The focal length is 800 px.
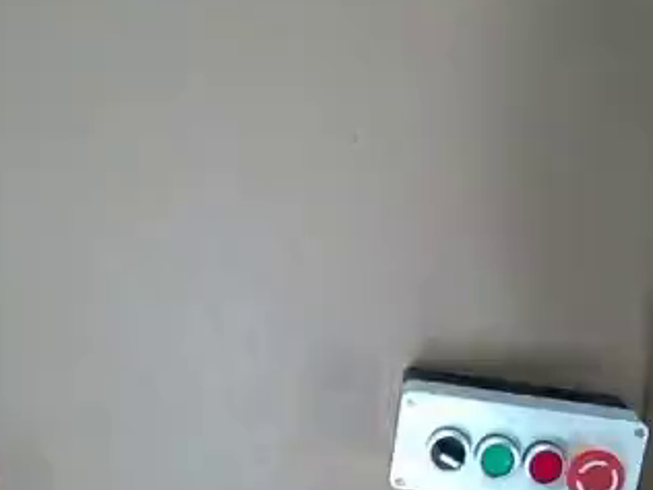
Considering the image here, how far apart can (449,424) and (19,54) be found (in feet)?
1.292

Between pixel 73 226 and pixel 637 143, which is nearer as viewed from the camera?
pixel 637 143

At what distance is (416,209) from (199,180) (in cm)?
15.7

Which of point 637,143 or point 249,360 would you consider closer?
point 637,143

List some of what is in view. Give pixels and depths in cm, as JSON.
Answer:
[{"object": "control box", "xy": [519, 457], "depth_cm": 52.4}]

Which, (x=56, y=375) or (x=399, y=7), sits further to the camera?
(x=56, y=375)

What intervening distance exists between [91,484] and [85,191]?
0.226m

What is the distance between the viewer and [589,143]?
22.28 inches

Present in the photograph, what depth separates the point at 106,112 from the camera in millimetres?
597

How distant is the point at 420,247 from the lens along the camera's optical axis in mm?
585

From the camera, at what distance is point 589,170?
0.568 meters

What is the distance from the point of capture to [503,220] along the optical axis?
57.7cm

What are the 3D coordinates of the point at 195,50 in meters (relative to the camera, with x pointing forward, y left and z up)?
(0.587, 0.089, 0.132)

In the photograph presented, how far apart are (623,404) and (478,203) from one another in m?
0.188

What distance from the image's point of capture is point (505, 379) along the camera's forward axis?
588mm

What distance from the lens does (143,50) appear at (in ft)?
1.937

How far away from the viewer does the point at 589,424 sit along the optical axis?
1.719 feet

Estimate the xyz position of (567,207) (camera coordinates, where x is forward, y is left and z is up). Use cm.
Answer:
(57.2, -17.3, 2.7)
